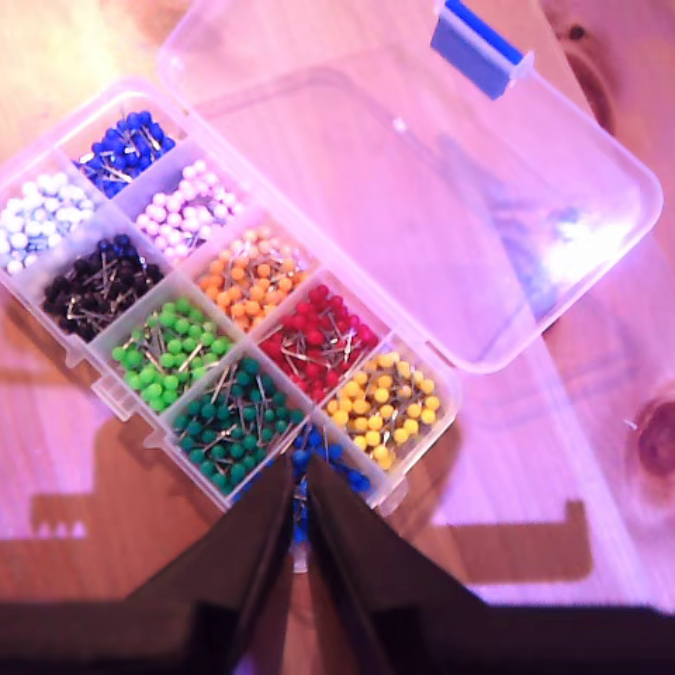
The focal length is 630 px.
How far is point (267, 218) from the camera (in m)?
0.173
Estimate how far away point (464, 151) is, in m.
0.196
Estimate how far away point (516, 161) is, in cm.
19.6
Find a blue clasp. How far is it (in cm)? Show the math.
Position in the image: (477, 42)
Endpoints: (457, 68), (491, 27)
Size in pixels = √((491 - 457)² + (68 - 27)²) = 53 px
Physical size ≈ 1.3 cm
Distance = focal length × physical size / size in pixels = 630 × 1.3 / 53 = 15.5 cm
